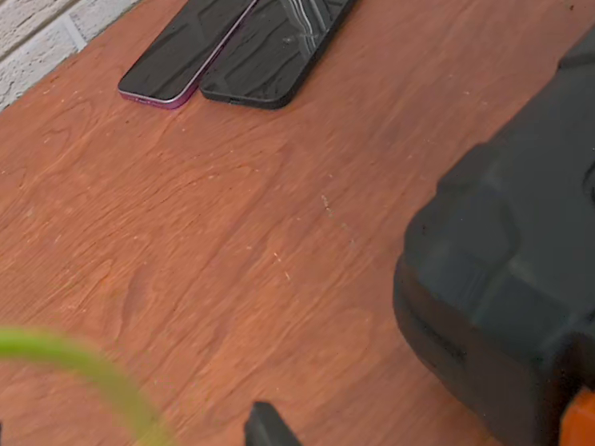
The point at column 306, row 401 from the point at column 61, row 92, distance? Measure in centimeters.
~32.4 cm

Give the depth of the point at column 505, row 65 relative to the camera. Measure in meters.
Estimated at 0.302 m.

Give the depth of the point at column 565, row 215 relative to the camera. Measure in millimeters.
Around 164 mm.

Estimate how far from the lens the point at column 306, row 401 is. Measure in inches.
The camera is 9.0 in from the point at column 306, row 401.

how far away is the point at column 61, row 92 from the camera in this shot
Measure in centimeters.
That's 42.4 cm.

